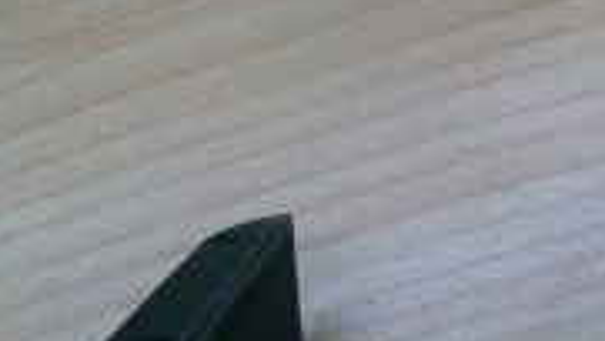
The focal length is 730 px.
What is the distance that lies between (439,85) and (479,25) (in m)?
0.016

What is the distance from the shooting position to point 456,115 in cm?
12.5

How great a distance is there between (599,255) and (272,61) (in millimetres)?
69

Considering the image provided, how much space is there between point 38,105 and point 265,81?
0.132ft

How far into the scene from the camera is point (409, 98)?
128mm

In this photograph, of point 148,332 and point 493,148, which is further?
point 493,148

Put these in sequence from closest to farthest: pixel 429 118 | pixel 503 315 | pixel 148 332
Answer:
1. pixel 148 332
2. pixel 503 315
3. pixel 429 118

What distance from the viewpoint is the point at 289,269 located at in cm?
8.6

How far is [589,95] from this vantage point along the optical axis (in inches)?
4.80

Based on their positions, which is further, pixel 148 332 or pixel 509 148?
pixel 509 148

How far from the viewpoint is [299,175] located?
0.124m

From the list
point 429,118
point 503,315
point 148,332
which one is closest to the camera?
point 148,332

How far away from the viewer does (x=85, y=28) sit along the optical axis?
0.151m

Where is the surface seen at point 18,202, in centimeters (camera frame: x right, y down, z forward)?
(-4.5, 0.6, 13.0)

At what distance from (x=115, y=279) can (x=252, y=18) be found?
0.185 feet

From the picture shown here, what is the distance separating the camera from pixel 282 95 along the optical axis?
13.4 centimetres

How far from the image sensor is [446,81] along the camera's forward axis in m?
0.129

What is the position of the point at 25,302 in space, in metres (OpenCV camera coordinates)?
(-0.041, 0.020, 0.119)

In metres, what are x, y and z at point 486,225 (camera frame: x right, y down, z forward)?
(0.029, 0.009, 0.112)

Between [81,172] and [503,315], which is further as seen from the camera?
[81,172]

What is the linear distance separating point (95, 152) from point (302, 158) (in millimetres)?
36

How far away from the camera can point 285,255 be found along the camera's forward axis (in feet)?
0.279
